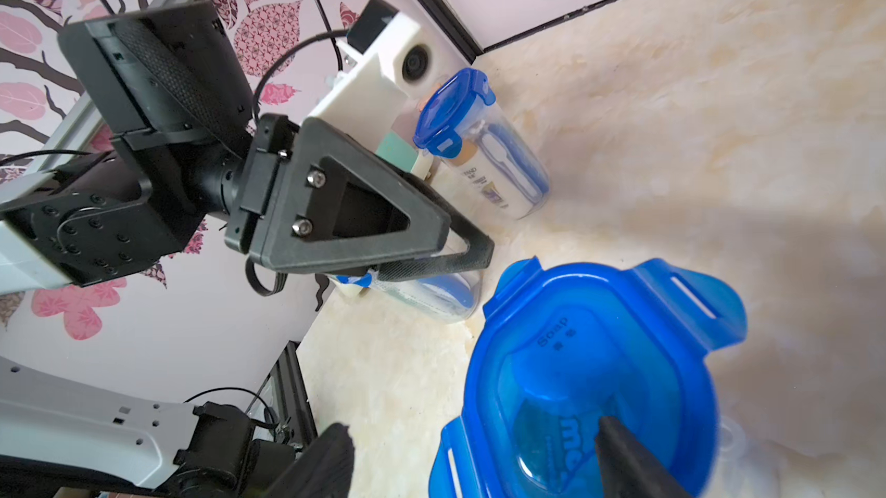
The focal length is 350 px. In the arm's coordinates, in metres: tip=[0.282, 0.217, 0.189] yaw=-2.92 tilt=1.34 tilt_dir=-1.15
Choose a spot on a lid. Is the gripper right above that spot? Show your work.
Lid: pixel (598, 339)
Going straight down, the gripper lands at: (546, 473)
Gap right in the picture ≈ 0.028 m
Gap up in the picture ≈ 0.035 m
Picture right, in the arm's axes = (cos(yaw), sin(yaw)) = (cos(-2.92), sin(-2.92)) = (-0.976, -0.220)
Picture up, in the arm's axes = (-sin(yaw), cos(yaw)) = (0.220, -0.976)
Move = gap right · picture right + gap up · picture up = 0.028 · (-0.976, -0.220) + 0.035 · (0.220, -0.976) = (-0.020, -0.040) m
Target = tip + move = (0.282, 0.217) + (-0.020, -0.040) = (0.262, 0.177) m
Length of the move = √((-0.020)² + (-0.040)²) = 0.045 m
Lined up (within 0.02 m)? 0.045 ≥ 0.02, so no
